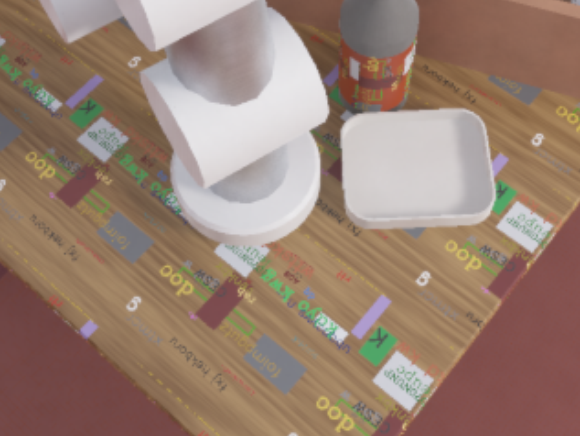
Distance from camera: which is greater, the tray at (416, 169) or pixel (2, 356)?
Pixel (2, 356).

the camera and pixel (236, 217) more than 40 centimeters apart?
Yes.

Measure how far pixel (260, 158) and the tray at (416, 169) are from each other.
About 18.3 centimeters.

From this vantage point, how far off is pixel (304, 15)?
About 93.4 centimeters.

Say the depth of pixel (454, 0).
About 83.2 centimeters.

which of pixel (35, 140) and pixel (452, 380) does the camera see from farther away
Pixel (452, 380).

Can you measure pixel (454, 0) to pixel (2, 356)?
About 123.2 centimeters.

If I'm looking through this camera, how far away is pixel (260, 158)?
About 75.9 centimeters.

